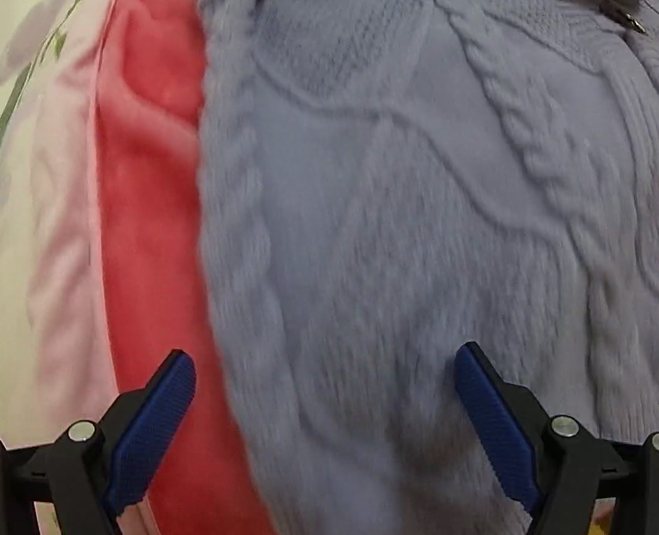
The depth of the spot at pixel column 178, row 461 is 120 mm.
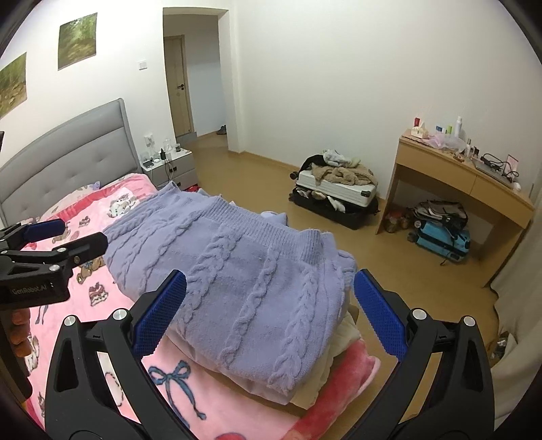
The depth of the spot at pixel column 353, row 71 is 1309 mm.
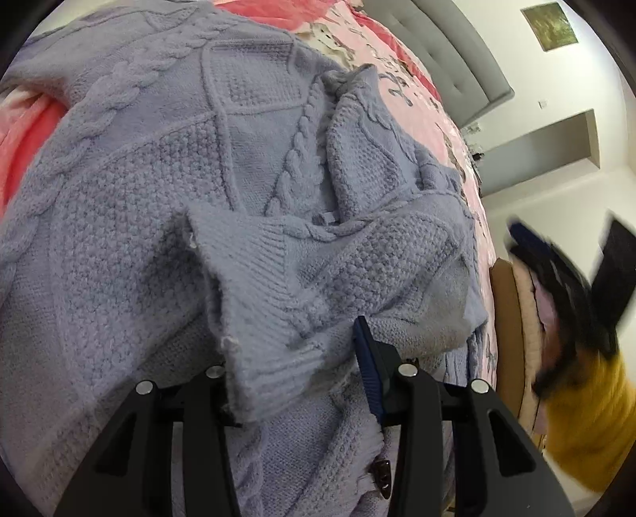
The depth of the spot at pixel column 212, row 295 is 87 mm.
